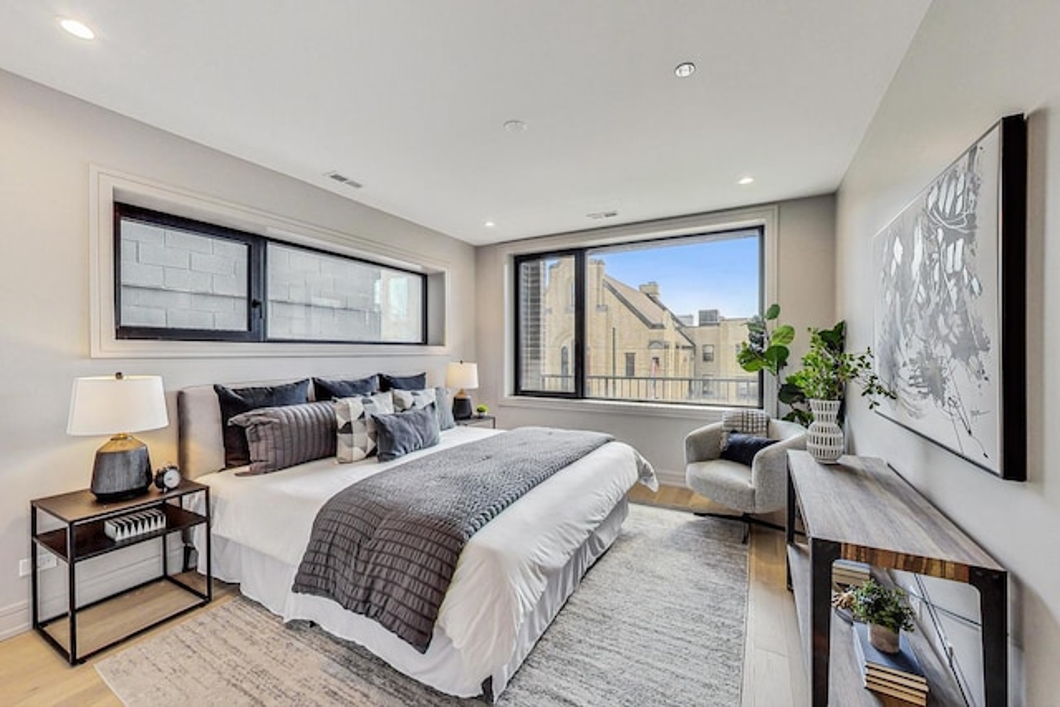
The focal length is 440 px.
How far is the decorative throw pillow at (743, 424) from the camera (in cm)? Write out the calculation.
Opposite edges: (722, 420), (769, 424)
Physical size ~ 38.5 cm
Size in pixels = sqrt((769 - 722)**2 + (424 - 420)**2) = 47 px
Depth = focal length * physical size / size in pixels = 440 * 38.5 / 47 = 360.4 cm
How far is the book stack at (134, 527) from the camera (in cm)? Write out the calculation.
Opposite edges: (105, 533), (165, 516)
Physical size ~ 31.6 cm
Size in pixels = sqrt((165 - 105)**2 + (533 - 516)**2) = 62 px
Depth = focal length * physical size / size in pixels = 440 * 31.6 / 62 = 224.3 cm
